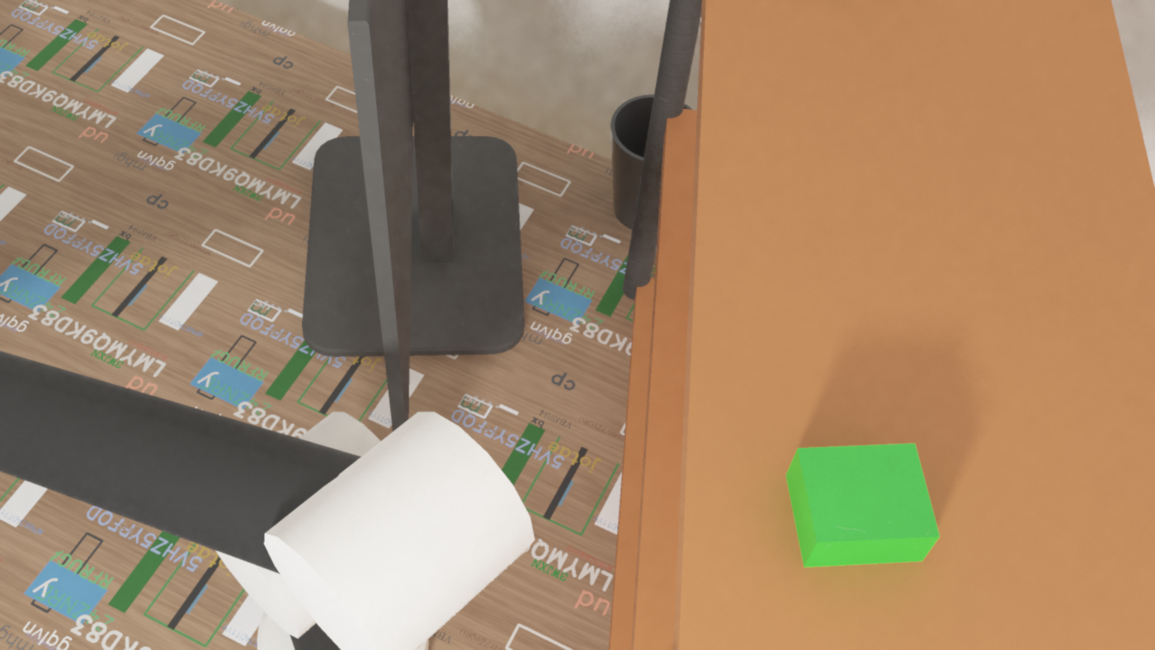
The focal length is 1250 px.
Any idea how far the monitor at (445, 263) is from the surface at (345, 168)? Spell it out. thirteen centimetres
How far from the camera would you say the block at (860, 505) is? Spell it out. forty-four centimetres
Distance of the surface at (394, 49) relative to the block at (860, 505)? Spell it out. thirty-six centimetres
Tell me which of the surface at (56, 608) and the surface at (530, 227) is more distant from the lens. the surface at (530, 227)
